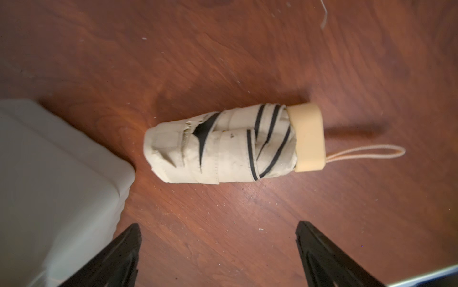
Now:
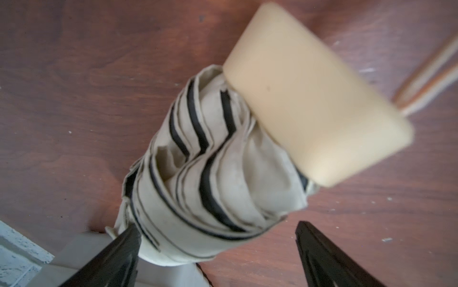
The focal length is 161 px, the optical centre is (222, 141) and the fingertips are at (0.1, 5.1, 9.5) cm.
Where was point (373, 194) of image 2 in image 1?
[272, 197]
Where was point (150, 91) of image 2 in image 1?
[223, 72]
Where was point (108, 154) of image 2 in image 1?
[155, 73]
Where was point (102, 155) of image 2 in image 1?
[150, 69]
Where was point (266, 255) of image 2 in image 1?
[189, 212]
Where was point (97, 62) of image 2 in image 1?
[212, 35]
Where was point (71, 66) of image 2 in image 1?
[195, 20]
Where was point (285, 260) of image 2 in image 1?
[198, 222]
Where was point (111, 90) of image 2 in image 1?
[204, 51]
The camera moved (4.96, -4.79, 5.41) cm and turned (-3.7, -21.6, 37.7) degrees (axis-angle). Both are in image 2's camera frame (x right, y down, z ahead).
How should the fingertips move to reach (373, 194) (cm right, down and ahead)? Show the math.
Match in image 1: (272, 197)
Lens distortion: small
With the camera's turn undone = (272, 197) rotated by (3.7, 21.6, -37.7) degrees = (375, 124)
Disparity in y = 124 − 194 = -70 px
Pixels from centre = 124 − 141 = -17 px
Depth = (focal length × move down − pixels from centre × move ahead) ÷ disparity = (161 × (-4.79) − (-17) × 5.41) ÷ (-70) = (-771.19 − (-91.97)) ÷ (-70) = -679.22 ÷ (-70) = 9.7 cm
Right of the camera ≈ 9.1 cm
Down from the camera ≈ 3.0 cm
Offset = (right, down, depth) − fingertips = (9.1, 3.0, 9.7) − (0.1, 5.1, 9.5) = (9.0, -2.1, 0.2) cm
Between the fingers? no
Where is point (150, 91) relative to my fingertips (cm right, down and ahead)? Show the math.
Match in image 1: (223, 72)
Lens distortion: small
With the camera's turn undone = (223, 72) rotated by (3.7, 21.6, -37.7) degrees = (233, 53)
Disparity in x = 233 − 150 = 83 px
Pixels from centre = 233 − 222 = 11 px
Depth = (focal length × move right − pixels from centre × move ahead) ÷ disparity = (161 × 4.96 − 11 × 5.41) ÷ 83 = (798.56 − 59.51) ÷ 83 = 739.05 ÷ 83 = 8.9 cm
Right of the camera ≈ -4.0 cm
Down from the camera ≈ -2.6 cm
Offset = (right, down, depth) − fingertips = (-4.0, -2.6, 8.9) − (0.1, 5.1, 9.5) = (-4.1, -7.7, -0.6) cm
Between the fingers? no
